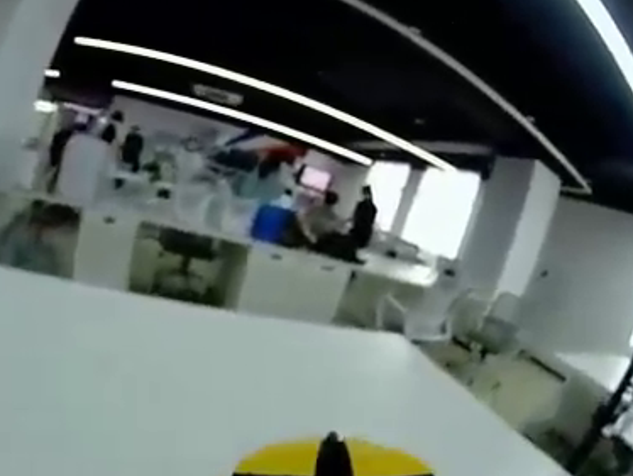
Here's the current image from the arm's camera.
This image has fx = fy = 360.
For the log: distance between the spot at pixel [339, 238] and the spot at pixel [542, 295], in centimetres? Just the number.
345.9
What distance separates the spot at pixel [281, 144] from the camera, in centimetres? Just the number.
646.4
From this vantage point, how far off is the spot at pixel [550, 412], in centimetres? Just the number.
224.0
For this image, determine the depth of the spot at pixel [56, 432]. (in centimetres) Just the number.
36.4
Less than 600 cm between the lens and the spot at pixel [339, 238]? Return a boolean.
True
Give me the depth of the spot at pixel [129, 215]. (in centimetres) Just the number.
207.5
